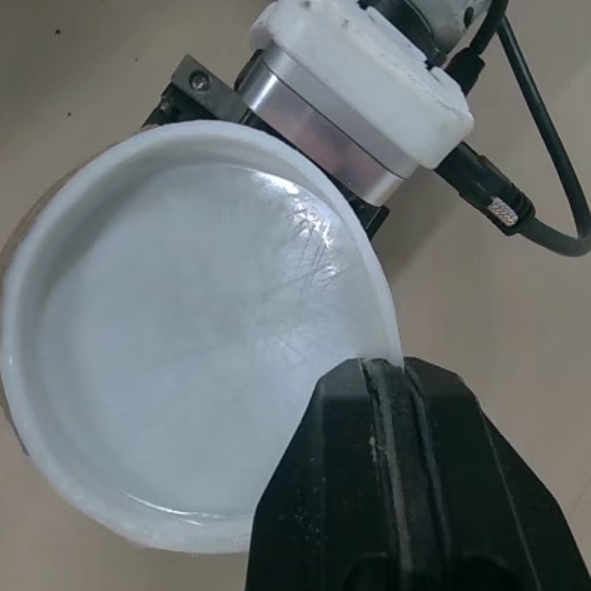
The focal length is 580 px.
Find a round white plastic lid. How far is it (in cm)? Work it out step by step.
Pixel: (199, 273)
Edges: (55, 486), (318, 170)
Apparent size = sqrt((318 - 55)^2 + (486 - 170)^2) = 411 px
Physical size: about 6.9 cm
Distance from the camera = focal length * physical size / apparent size = 580 * 6.9 / 411 = 9.7 cm
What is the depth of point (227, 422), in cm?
10.7
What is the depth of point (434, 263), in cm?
25.7
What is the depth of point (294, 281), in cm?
10.7
